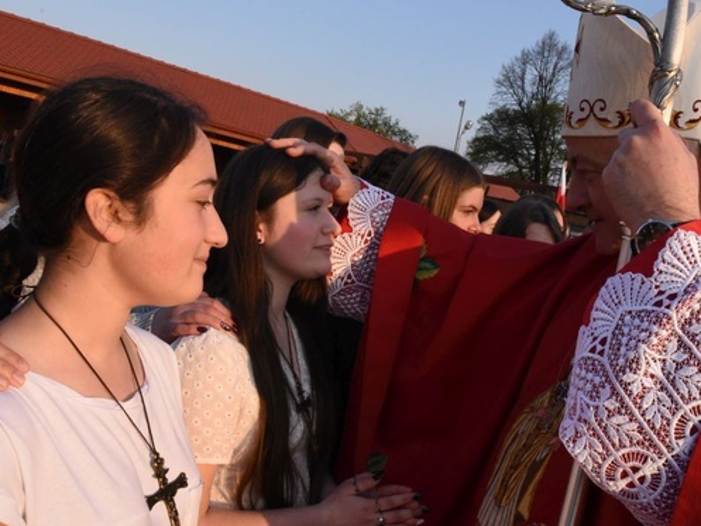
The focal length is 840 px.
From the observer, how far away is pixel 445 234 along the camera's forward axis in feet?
8.39

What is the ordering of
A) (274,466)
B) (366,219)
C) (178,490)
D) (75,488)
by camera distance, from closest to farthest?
(75,488), (178,490), (274,466), (366,219)

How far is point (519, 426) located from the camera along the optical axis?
2.00 m

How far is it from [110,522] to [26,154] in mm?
707

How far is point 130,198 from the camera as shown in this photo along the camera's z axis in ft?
5.10

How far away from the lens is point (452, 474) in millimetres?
2261

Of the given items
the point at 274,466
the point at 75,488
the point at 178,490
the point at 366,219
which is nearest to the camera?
the point at 75,488

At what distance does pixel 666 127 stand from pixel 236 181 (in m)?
1.20

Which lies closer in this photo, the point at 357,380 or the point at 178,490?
the point at 178,490

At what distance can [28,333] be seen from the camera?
1.49 m

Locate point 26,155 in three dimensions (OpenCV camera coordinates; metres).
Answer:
(-0.62, -0.20, 1.59)

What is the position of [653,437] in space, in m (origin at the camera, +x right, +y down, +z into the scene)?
(0.50, 0.29, 1.38)

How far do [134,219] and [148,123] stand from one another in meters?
0.19

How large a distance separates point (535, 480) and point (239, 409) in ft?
2.33

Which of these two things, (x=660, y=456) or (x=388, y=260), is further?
(x=388, y=260)

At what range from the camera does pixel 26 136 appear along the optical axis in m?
1.60

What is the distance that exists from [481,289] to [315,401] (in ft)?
1.88

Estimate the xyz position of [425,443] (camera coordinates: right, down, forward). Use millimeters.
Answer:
(209, 505, 2351)

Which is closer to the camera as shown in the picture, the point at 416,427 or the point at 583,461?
the point at 583,461

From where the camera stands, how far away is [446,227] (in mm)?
2580

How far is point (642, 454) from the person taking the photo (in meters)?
1.39

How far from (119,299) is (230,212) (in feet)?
2.46

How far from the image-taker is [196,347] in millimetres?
2037
